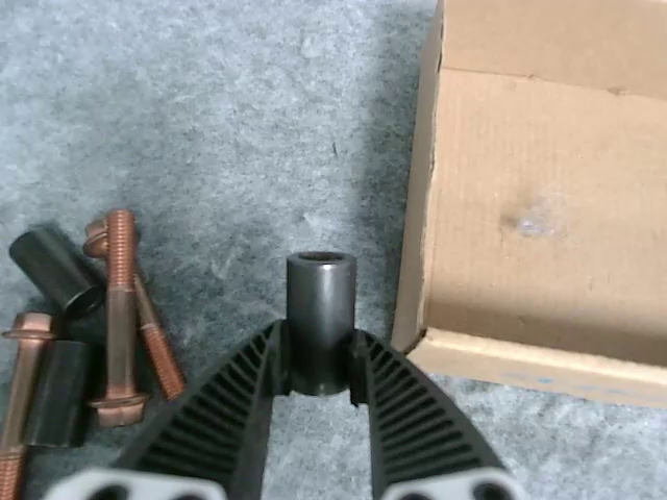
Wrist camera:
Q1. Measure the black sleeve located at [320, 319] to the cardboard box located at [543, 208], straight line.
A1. It's about 12.5 centimetres.

